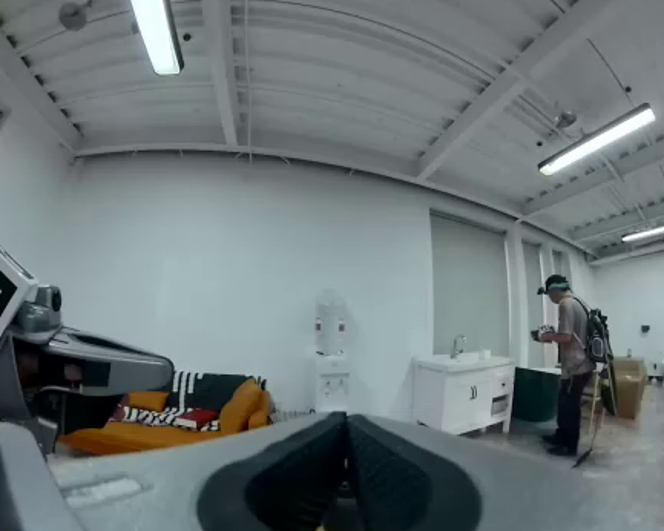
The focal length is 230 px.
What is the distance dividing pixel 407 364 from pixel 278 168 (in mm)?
2411

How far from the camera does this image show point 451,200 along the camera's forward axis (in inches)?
110.21

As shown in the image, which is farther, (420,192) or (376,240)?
(420,192)

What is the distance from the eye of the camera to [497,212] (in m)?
2.981

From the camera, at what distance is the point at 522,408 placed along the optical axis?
1873 millimetres

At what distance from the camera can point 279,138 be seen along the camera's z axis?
221.5 centimetres

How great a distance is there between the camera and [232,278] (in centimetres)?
196.8

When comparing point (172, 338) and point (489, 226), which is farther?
point (489, 226)

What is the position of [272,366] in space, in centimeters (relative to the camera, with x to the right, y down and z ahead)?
(-52.9, 85.9, 185.2)

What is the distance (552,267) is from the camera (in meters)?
3.090

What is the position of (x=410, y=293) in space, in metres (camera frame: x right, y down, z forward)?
(0.818, 0.287, 2.315)

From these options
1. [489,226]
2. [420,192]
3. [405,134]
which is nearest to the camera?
[405,134]

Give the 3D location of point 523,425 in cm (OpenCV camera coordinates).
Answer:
(217.1, 175.1, 173.2)

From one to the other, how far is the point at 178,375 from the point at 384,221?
244.9 cm

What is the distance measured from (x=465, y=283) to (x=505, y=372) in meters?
1.189

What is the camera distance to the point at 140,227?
6.178 feet

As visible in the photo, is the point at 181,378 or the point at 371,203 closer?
the point at 181,378

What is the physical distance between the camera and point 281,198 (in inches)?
88.91

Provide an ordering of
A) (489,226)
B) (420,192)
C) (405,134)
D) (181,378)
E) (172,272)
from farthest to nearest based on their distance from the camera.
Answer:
(489,226), (420,192), (405,134), (172,272), (181,378)

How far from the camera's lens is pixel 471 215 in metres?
2.833

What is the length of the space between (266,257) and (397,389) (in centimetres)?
181.0

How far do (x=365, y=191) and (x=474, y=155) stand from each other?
129.0 centimetres

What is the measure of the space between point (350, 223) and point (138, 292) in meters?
2.111
